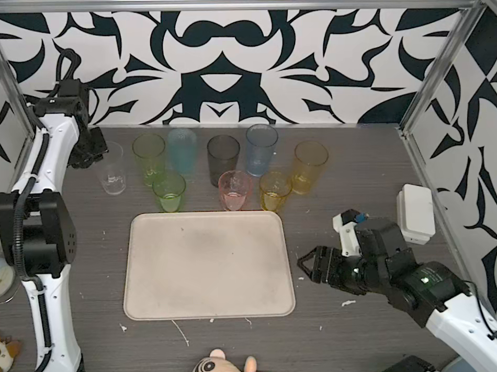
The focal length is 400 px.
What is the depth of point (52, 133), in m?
0.660
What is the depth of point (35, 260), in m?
0.585
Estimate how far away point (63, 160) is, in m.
0.667
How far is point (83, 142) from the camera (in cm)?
82.1
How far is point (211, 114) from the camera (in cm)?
126.3
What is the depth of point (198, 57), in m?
1.102
